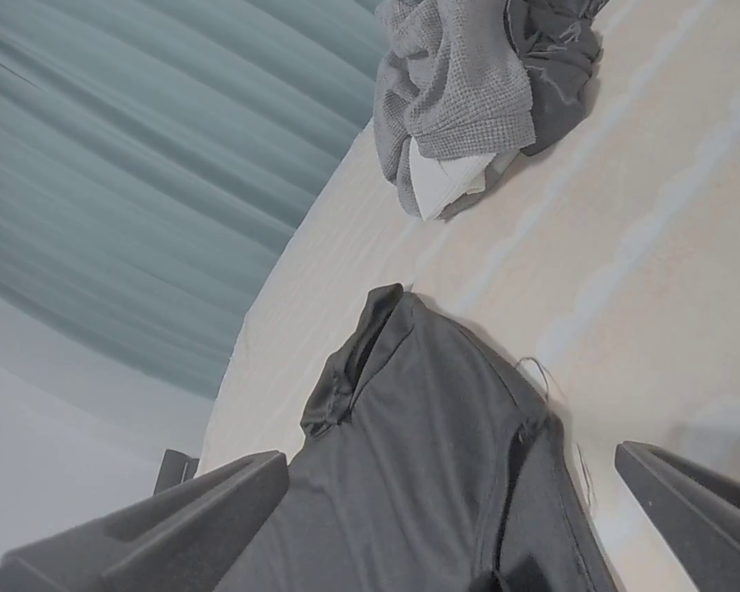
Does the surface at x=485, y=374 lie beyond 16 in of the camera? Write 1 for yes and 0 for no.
0
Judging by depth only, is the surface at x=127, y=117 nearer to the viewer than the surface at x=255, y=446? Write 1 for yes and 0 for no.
0
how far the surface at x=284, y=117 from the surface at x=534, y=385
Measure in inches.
60.7 in
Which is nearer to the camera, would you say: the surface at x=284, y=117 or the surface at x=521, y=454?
the surface at x=521, y=454
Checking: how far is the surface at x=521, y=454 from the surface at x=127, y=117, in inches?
74.9 in
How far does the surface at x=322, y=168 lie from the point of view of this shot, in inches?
61.1 in
